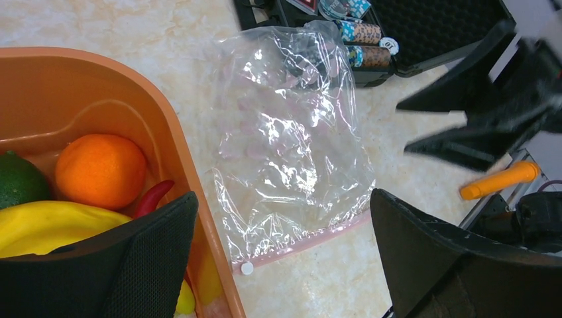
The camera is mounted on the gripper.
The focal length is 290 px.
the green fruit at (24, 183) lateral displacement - left 221 mm
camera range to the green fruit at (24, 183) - 239 mm
